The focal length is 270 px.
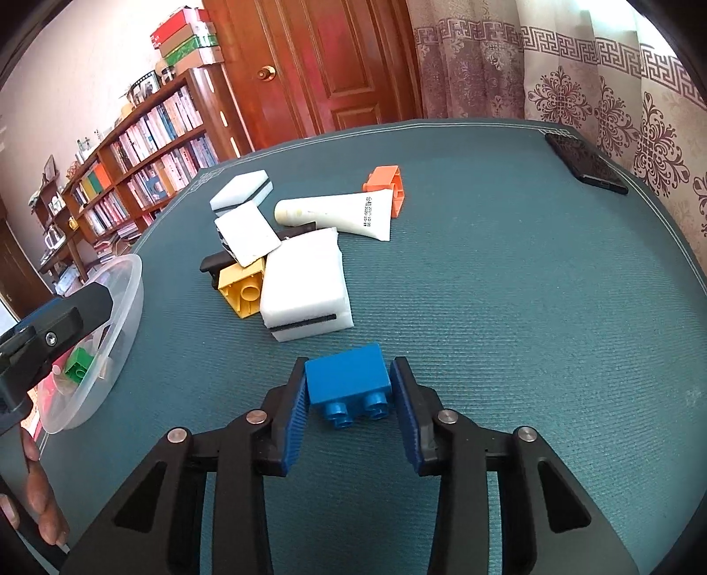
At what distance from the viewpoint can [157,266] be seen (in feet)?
0.869

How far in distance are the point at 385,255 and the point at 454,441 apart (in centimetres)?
13.4

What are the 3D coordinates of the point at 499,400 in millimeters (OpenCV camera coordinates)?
(68, 48, 103)

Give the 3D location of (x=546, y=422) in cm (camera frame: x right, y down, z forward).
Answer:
(8.9, 5.7, 8.8)

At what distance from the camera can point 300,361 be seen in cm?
11.1

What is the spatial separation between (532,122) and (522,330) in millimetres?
447

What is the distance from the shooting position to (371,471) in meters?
0.099

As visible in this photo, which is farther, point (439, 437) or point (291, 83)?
point (291, 83)

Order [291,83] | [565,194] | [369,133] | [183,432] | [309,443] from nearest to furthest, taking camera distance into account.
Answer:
[183,432]
[309,443]
[565,194]
[369,133]
[291,83]

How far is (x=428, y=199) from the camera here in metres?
0.215

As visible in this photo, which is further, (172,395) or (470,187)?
(470,187)

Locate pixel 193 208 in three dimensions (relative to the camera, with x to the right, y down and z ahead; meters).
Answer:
(-0.237, -0.132, 0.351)

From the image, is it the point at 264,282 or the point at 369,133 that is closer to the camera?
the point at 264,282

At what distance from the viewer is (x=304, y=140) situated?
0.428m

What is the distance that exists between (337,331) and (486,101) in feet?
1.837

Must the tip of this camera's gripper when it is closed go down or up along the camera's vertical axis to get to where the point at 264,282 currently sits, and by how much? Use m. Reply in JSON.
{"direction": "up", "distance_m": 0.044}

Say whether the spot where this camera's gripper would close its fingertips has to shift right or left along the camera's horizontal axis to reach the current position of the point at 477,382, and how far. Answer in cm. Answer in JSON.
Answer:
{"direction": "right", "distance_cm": 5.8}

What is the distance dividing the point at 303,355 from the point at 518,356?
0.372 ft

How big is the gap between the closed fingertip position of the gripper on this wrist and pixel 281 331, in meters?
0.045

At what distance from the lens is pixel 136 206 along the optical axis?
1163mm

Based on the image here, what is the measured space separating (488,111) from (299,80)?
79.0 centimetres

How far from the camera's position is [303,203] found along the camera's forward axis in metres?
0.208

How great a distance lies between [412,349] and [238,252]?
11.6cm

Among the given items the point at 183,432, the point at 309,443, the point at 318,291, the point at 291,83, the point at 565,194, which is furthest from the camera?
the point at 291,83

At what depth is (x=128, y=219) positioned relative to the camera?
3.958ft

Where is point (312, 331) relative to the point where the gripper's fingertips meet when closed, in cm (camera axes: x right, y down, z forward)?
(-2.1, -1.7, 1.9)

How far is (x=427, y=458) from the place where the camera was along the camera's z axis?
0.063 metres
